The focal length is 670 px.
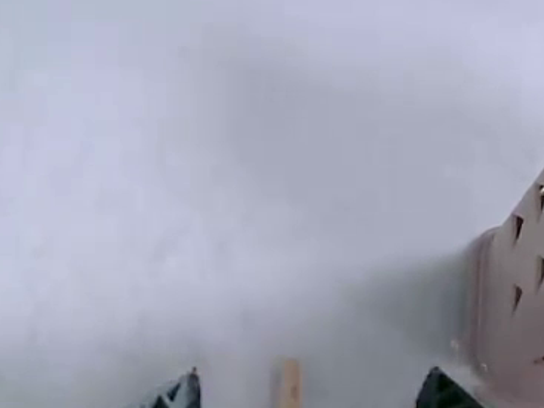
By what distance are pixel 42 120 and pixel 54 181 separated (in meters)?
0.030

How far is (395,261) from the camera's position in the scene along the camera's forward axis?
23.9cm

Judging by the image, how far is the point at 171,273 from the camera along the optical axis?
0.727 ft

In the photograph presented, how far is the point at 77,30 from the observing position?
11.24 inches

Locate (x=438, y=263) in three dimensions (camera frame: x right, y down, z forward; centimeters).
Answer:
(5.9, 2.1, 24.1)

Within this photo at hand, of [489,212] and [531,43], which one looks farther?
[531,43]

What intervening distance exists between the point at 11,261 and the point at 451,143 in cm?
17.5

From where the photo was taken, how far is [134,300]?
21.3 centimetres

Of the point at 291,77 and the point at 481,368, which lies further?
the point at 291,77

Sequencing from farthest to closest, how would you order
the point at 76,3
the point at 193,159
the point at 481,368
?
the point at 76,3, the point at 193,159, the point at 481,368

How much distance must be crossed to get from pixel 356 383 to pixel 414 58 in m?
0.158

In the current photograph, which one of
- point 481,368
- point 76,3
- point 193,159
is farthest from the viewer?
point 76,3

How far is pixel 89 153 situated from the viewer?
247 mm

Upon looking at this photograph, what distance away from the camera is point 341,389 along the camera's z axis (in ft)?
0.676

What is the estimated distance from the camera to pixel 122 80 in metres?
0.272

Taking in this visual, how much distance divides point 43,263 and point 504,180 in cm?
17.7

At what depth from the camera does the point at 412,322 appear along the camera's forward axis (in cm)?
22.5

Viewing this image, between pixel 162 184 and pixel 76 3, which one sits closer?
pixel 162 184

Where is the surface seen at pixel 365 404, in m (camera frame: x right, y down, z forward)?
(0.029, 0.062, 0.204)

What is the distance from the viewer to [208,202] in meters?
0.242

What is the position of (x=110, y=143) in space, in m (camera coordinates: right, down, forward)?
(-0.061, -0.023, 0.252)

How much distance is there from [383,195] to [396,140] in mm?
30
